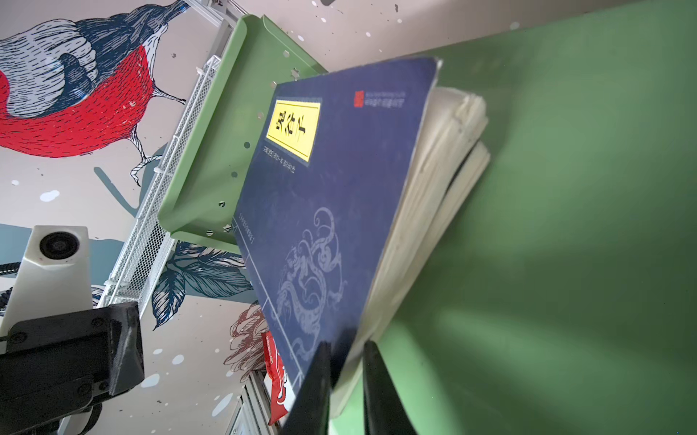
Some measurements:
From the fingertips, the distance to the straight navy book at x=325, y=180 comes to 7.2 cm.
